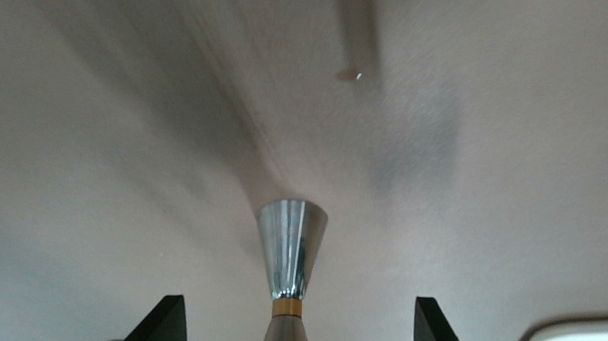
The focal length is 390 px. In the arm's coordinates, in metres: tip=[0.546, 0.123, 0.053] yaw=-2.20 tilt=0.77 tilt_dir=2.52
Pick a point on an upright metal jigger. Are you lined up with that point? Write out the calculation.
Upright metal jigger: at (289, 259)
Where the gripper would land if lowered vertically: (299, 319)
Gap right in the picture ~ -0.006 m
Gap up in the picture ~ -0.011 m (measured parallel to the ground, though from here the point appears above the landing spot)
Picture right, in the arm's axes = (cos(yaw), sin(yaw)) = (cos(-2.20), sin(-2.20)) = (-0.589, -0.808)
Picture up, in the arm's axes = (-sin(yaw), cos(yaw)) = (0.808, -0.589)
Move = gap right * picture right + gap up * picture up = -0.006 * (-0.589, -0.808) + (-0.011) * (0.808, -0.589) = (-0.005, 0.011) m
New position = tip + move = (0.546, 0.123) + (-0.005, 0.011) = (0.541, 0.134) m
Distance to move = sqrt((-0.005)**2 + 0.011**2) = 0.012 m
Lined up (within 0.02 m)? 0.012 < 0.02, so yes
